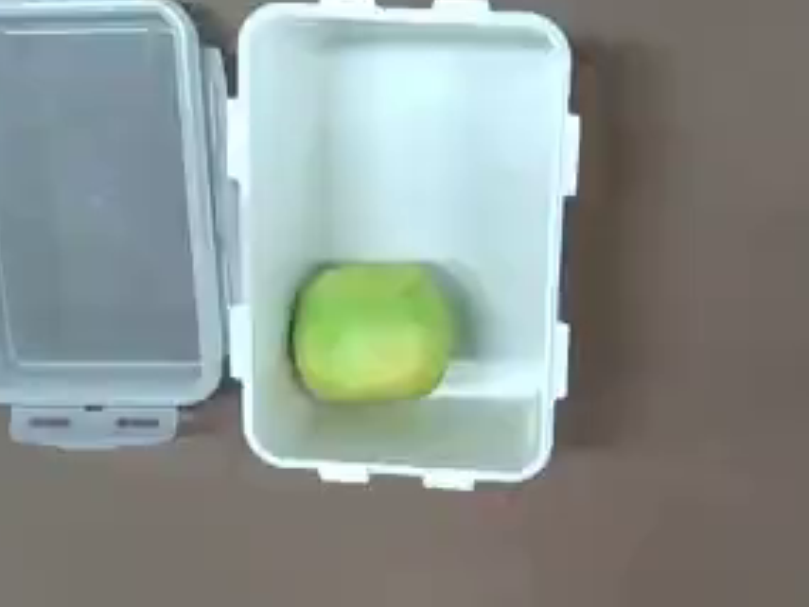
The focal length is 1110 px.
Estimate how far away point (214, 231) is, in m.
0.60
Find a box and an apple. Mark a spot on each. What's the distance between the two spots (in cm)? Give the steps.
Box: at (407, 97), depth: about 59.1 cm
Apple: at (370, 330), depth: about 53.8 cm
Offset across the image: about 12.4 cm
Depth offset = 59.1 - 53.8 = 5.3 cm
Distance = sqrt(offset across the image^2 + depth offset^2) = sqrt(12.4^2 + 5.3^2) = 13.5 cm
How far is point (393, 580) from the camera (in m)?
0.66
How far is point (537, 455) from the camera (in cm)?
52.6
